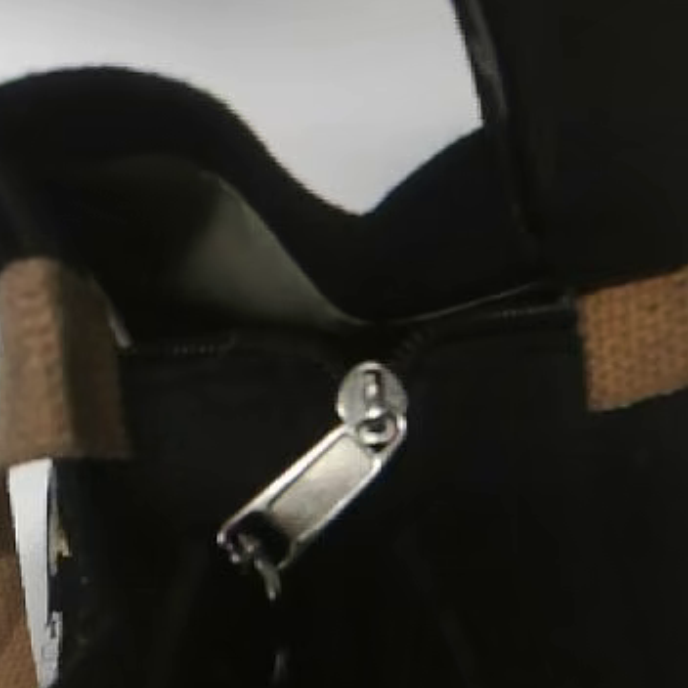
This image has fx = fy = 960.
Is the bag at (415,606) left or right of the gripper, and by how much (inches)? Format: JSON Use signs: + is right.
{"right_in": 0.4}
